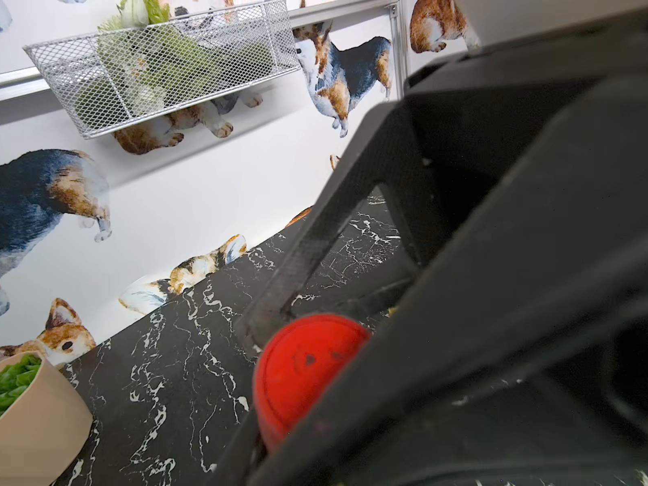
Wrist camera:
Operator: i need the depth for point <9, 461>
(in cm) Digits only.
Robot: 30.6
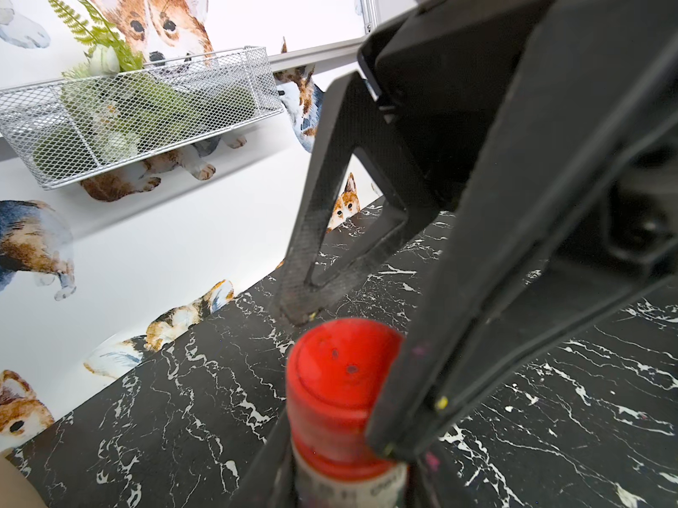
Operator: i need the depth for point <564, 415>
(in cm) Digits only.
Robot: 30.2
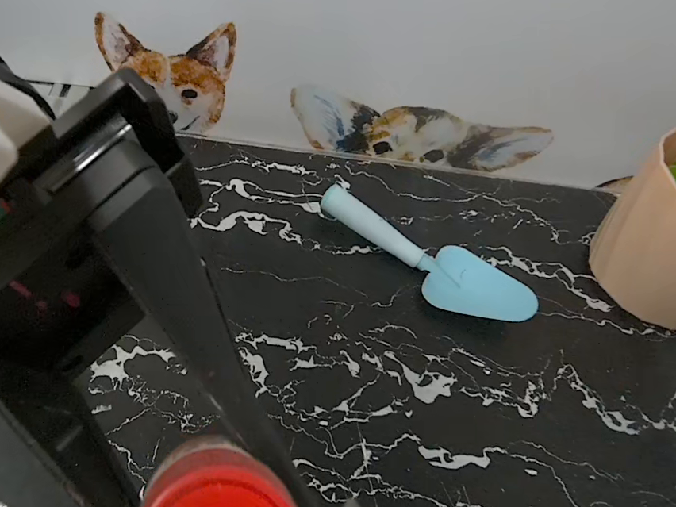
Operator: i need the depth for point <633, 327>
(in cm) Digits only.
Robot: 53.8
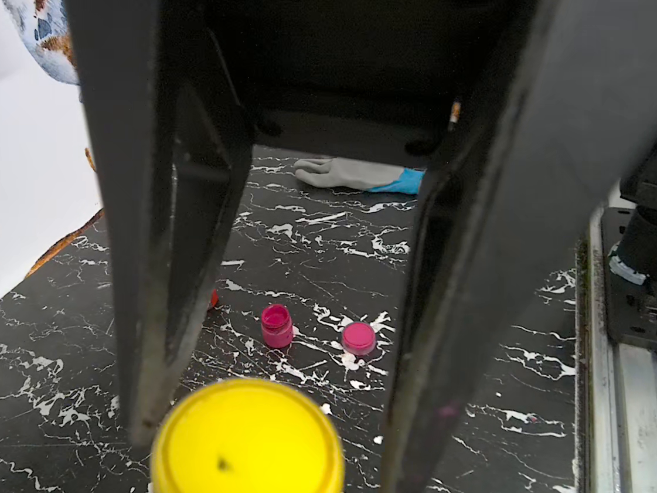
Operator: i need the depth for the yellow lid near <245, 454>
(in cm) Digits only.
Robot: 5.9
